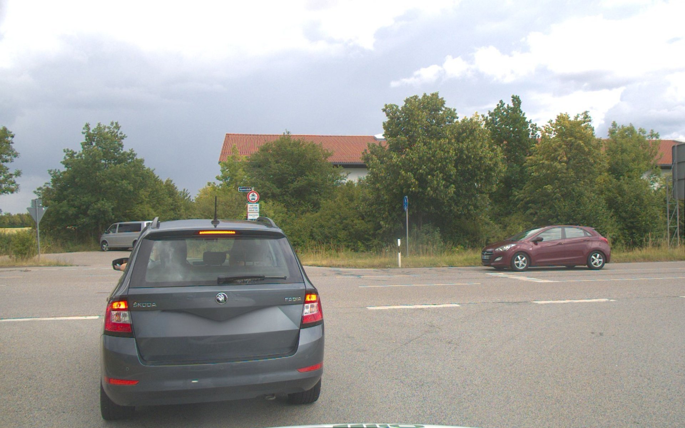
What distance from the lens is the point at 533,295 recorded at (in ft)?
36.9

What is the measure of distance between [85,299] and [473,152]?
21.5 m

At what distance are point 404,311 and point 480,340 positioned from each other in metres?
2.25

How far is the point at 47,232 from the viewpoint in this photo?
1705 inches

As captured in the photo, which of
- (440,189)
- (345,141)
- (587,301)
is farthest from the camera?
(345,141)

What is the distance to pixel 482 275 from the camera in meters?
16.7

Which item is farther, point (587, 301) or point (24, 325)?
point (587, 301)

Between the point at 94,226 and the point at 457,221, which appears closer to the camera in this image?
the point at 457,221

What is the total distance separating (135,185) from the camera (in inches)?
1770

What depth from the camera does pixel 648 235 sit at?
30.7m

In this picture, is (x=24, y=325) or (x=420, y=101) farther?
(x=420, y=101)

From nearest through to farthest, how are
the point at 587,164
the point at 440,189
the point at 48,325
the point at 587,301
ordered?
1. the point at 48,325
2. the point at 587,301
3. the point at 440,189
4. the point at 587,164

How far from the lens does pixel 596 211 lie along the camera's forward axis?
3017 centimetres

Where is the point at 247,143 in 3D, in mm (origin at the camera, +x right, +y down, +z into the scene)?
(-9231, -5871, 52948)

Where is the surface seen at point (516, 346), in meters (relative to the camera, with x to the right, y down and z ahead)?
(1.98, 1.52, 6.77)

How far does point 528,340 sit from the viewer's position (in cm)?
698

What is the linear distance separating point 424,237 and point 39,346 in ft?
77.1

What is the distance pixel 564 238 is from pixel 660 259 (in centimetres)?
552

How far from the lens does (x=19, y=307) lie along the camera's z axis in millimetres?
10446

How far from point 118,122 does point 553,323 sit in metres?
43.2

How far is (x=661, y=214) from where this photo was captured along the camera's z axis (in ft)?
105

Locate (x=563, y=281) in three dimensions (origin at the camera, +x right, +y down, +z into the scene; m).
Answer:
(5.29, 1.65, 14.15)

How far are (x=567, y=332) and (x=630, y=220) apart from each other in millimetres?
26721
